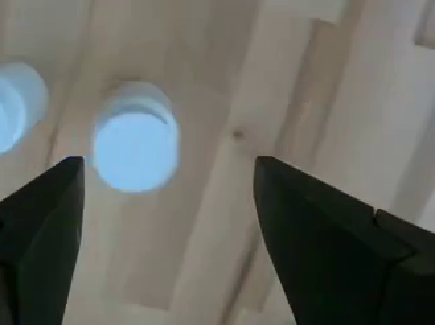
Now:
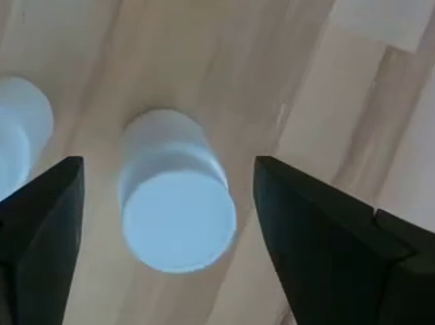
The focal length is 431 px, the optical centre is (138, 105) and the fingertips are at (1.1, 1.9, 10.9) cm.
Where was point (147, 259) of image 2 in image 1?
[114, 183]
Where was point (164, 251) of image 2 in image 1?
[125, 176]
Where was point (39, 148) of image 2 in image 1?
[36, 120]
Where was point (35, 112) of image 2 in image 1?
[33, 91]
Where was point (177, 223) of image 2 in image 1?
[135, 155]
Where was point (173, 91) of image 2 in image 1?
[143, 66]
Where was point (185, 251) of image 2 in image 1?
[141, 174]
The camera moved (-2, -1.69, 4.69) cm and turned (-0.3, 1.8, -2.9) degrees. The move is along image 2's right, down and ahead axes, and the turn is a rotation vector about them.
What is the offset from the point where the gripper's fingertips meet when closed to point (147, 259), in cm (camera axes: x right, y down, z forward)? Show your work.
In image 1: (114, 183)
Lens distortion: small
With the camera's turn undone = (114, 183) rotated by (0.3, -1.8, 2.9) degrees = (97, 179)
Disparity in y = 179 − 259 = -80 px
Pixels from centre = 179 − 105 = 74 px
Depth = (focal length × move down − pixels from centre × move ahead) / disparity = (431 × (-1.69) − 74 × 4.69) / (-80) = (-728.39 − 347.06) / (-80) = -1075.45 / (-80) = 13.4 cm
Right of the camera = (x − centre x) × depth / focal length = (147 − 138) × 13.4 / 431 = 0.3 cm
Down from the camera = (y − centre y) × depth / focal length = (259 − 105) × 13.4 / 431 = 4.8 cm
Offset = (right, down, depth) − fingertips = (0.3, 4.8, 13.4) − (1.1, 1.9, 10.9) = (-0.8, 2.9, 2.5) cm
Between the fingers? no
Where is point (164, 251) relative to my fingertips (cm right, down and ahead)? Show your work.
In image 1: (125, 176)
Lens distortion: small
With the camera's turn undone = (125, 176) rotated by (0.3, -1.8, 2.9) degrees = (108, 173)
Disparity in y = 173 − 251 = -78 px
Pixels from centre = 173 − 105 = 68 px
Depth = (focal length × move down − pixels from centre × move ahead) / disparity = (431 × (-1.69) − 68 × 4.69) / (-78) = (-728.39 − 318.92) / (-78) = -1047.31 / (-78) = 13.4 cm
Right of the camera = (x − centre x) × depth / focal length = (164 − 138) × 13.4 / 431 = 0.8 cm
Down from the camera = (y − centre y) × depth / focal length = (251 − 105) × 13.4 / 431 = 4.5 cm
Offset = (right, down, depth) − fingertips = (0.8, 4.5, 13.4) − (1.1, 1.9, 10.9) = (-0.3, 2.6, 2.5) cm
Between the fingers? no
